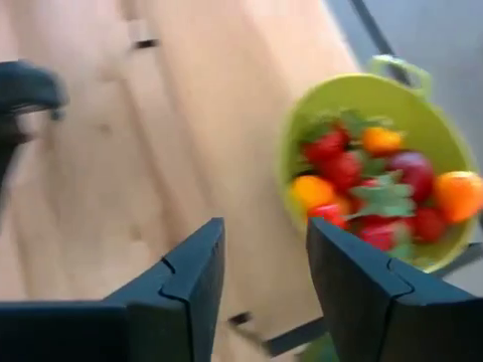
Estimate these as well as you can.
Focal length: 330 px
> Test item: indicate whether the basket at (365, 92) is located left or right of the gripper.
right
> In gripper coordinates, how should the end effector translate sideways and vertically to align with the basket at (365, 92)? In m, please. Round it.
Shift 0.09 m right and 0.03 m up.
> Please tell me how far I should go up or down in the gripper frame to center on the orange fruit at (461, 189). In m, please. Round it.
Go 0.03 m down.
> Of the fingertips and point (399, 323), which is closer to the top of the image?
The fingertips are nearer the top of the image than point (399, 323).
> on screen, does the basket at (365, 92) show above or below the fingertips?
In the shot, the basket at (365, 92) is above the fingertips.
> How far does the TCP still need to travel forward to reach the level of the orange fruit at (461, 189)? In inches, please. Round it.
Close to 4 in.
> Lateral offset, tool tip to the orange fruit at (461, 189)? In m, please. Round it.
Around 0.14 m right.
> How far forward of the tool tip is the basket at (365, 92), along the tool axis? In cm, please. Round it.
17 cm along the approach axis.
